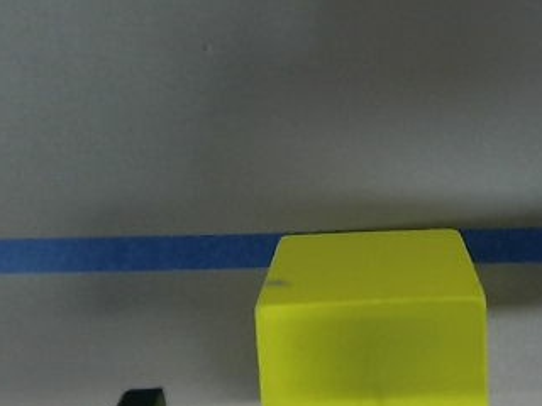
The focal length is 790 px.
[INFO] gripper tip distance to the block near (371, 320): 0.7in.
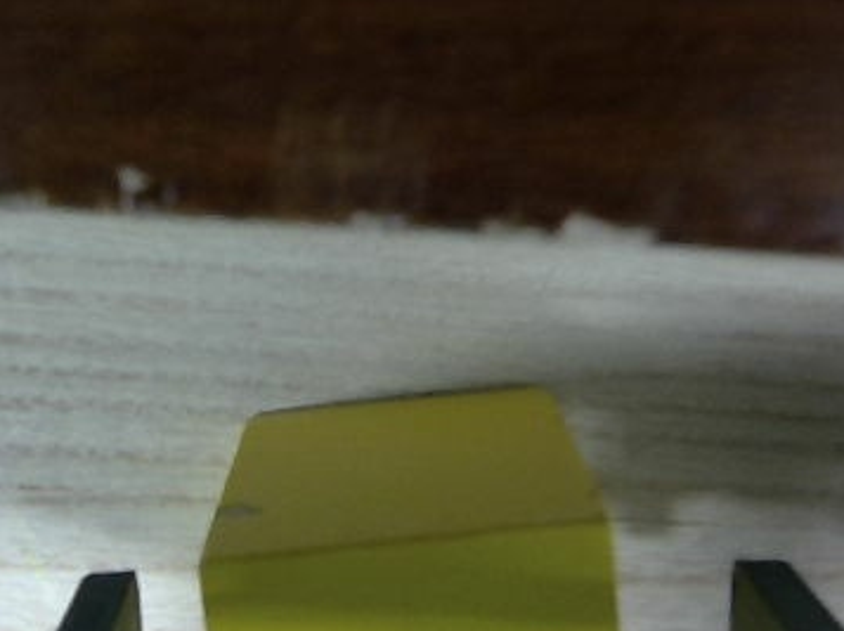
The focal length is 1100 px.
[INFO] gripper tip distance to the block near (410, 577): 1.3in.
